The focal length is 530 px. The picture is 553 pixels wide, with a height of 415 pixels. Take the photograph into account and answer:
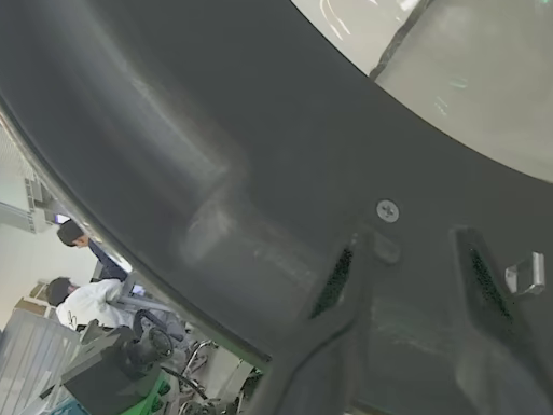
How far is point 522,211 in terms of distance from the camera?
141mm

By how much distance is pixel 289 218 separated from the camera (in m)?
0.120

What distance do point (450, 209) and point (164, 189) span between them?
0.226ft

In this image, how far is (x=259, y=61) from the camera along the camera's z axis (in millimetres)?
135

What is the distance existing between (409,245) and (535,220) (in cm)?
4.4

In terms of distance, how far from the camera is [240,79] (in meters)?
0.132

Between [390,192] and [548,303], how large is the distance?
51mm

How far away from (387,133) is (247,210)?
0.142 ft

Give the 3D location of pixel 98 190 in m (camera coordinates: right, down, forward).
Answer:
(-0.036, -0.004, 0.122)

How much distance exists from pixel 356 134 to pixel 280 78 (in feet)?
0.077

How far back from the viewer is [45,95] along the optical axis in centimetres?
12.6

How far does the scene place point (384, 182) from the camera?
0.428ft

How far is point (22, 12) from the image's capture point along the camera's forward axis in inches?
5.12

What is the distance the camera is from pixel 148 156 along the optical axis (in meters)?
0.126

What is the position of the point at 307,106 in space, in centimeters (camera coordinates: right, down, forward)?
(0.8, -2.5, 13.3)

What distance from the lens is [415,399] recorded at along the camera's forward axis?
0.117m

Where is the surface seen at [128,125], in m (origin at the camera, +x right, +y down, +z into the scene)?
(-0.032, -0.018, 0.126)

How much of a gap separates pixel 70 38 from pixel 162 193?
0.041 metres
